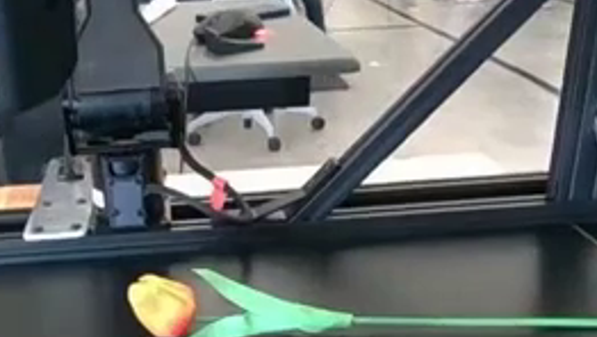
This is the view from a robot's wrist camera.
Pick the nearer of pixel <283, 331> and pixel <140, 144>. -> The nearer one is pixel <283, 331>.
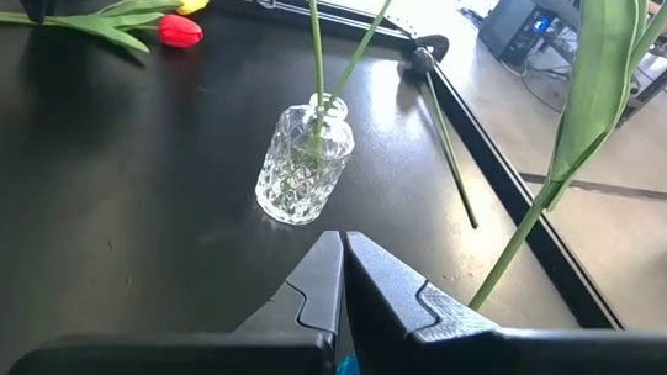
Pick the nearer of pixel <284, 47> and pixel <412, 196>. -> The nearer one is pixel <412, 196>.
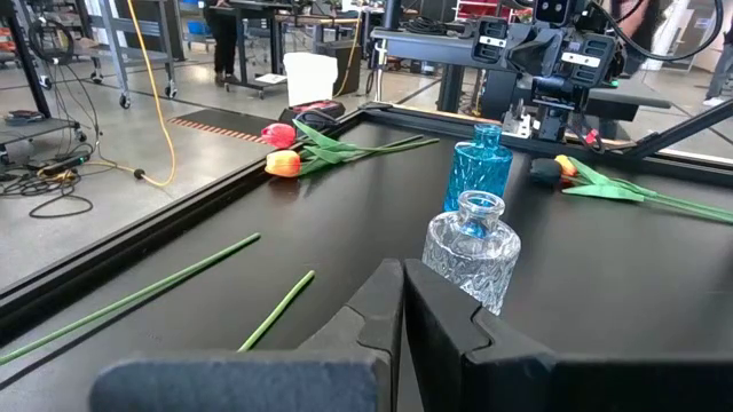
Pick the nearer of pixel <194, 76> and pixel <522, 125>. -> The nearer one is pixel <522, 125>.
